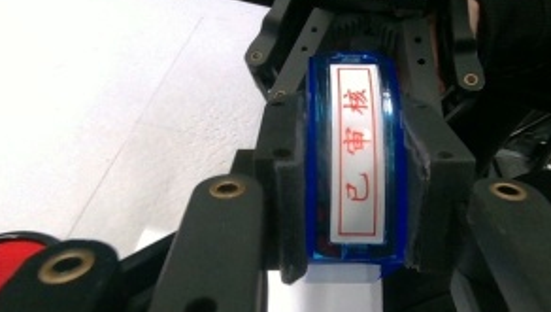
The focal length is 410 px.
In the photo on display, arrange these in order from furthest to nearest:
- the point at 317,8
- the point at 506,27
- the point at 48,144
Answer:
the point at 48,144 > the point at 506,27 > the point at 317,8

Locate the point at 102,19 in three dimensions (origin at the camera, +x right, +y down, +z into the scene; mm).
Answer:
(-172, -136, 434)

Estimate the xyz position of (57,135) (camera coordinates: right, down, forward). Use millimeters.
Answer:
(-158, -15, 317)

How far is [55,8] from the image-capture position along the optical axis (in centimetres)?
43.5

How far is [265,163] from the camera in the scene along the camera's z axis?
86 mm

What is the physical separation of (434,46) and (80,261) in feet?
0.52

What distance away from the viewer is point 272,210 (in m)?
0.09

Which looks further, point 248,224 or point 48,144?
point 48,144

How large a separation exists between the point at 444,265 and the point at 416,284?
0.654ft

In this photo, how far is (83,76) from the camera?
368mm

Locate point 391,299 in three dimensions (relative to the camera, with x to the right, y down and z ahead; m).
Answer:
(0.076, 0.094, 0.260)

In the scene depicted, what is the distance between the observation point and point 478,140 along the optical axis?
41.3 centimetres

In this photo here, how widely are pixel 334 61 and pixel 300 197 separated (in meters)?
0.04

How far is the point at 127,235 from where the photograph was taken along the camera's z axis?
0.27 m

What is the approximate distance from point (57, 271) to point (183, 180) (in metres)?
0.24

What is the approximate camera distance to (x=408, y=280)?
271 millimetres

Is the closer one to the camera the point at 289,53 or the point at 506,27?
the point at 289,53

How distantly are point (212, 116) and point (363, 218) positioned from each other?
0.908 feet

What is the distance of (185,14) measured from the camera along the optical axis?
46.8 centimetres

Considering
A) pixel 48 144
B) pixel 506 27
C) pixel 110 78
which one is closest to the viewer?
pixel 506 27

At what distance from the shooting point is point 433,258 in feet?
0.29

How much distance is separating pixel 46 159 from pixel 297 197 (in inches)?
10.50
